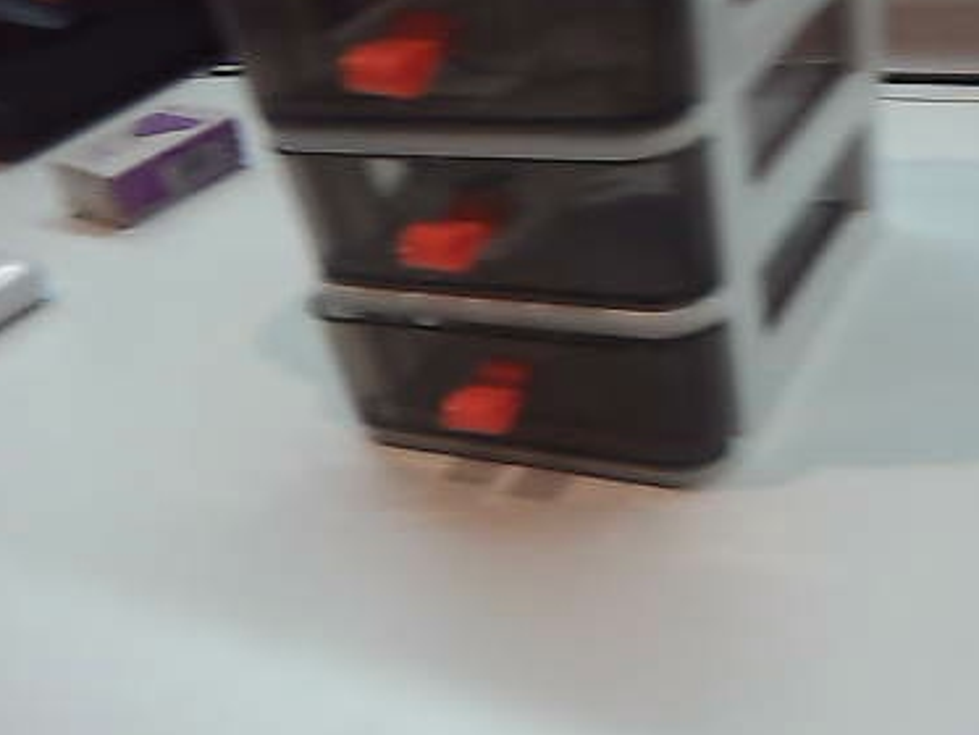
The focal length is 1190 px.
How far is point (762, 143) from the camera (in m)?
0.338
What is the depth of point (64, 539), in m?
0.367
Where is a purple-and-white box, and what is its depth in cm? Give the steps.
Location: (119, 177)
Endpoints: (71, 201), (235, 119)
Apparent size = sqrt((235 - 71)^2 + (201 - 119)^2) = 183 px
Physical size ≈ 8.7 cm
Distance from the camera = focal length * physical size / apparent size = 1190 * 8.7 / 183 = 56.6 cm
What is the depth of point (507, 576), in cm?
31.7
